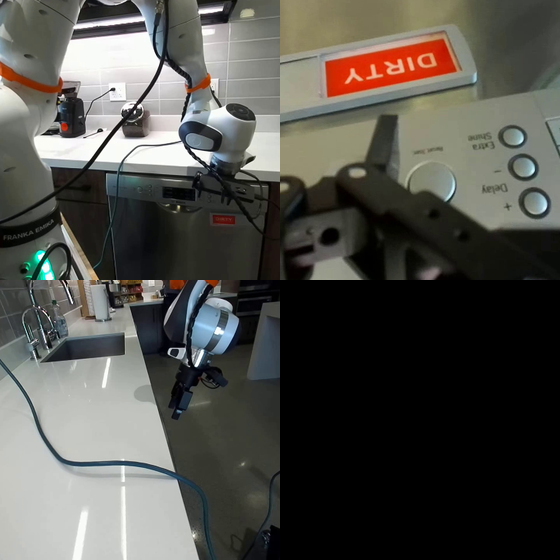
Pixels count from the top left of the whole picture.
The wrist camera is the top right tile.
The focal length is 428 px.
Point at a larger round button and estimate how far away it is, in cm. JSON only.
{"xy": [433, 179], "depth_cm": 18.8}
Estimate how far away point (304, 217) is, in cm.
10.7
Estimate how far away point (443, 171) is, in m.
0.191
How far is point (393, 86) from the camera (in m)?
0.234
